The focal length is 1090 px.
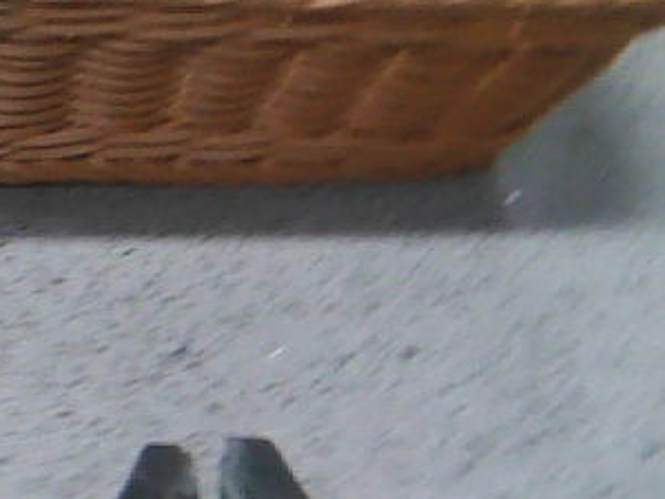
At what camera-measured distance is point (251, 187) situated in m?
0.261

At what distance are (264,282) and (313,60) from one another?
47 millimetres

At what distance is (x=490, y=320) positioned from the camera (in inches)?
9.12

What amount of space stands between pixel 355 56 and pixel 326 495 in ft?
0.296

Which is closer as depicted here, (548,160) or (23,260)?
(23,260)

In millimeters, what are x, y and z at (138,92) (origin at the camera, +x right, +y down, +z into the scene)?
(-41, -33, 228)

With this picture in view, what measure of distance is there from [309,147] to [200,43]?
0.047 metres

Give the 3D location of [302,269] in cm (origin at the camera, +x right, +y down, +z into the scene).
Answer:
(-0.6, 0.4, 23.7)

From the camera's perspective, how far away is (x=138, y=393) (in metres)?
0.197

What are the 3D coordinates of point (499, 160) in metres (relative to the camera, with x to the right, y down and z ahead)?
(0.043, -0.023, 0.290)

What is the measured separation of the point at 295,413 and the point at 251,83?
0.233 feet

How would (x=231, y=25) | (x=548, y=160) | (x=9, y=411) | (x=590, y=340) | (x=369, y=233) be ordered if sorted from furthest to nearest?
(x=548, y=160) → (x=369, y=233) → (x=590, y=340) → (x=231, y=25) → (x=9, y=411)

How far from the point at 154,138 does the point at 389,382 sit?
7.7cm

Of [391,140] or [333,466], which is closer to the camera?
[333,466]

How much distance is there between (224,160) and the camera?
0.820 feet

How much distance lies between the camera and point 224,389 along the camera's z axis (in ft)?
0.663

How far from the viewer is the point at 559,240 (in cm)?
26.1

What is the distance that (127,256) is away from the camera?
0.760ft

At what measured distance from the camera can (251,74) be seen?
0.738ft

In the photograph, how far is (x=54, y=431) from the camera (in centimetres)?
18.6

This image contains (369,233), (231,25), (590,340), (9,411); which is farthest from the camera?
(369,233)

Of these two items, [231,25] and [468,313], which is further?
[468,313]

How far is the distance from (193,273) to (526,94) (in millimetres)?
83
